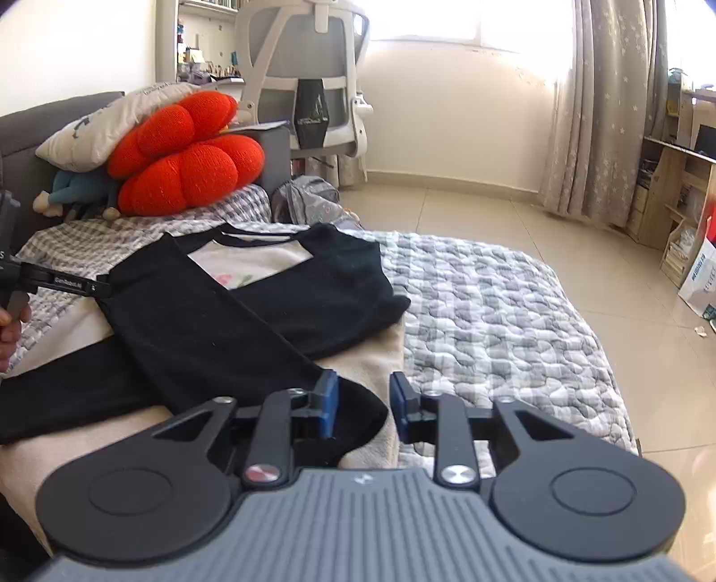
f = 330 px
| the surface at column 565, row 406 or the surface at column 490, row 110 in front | The surface at column 565, row 406. |
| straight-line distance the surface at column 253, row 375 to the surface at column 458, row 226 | 1.58 m. |
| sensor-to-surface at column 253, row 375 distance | 0.21 m. |
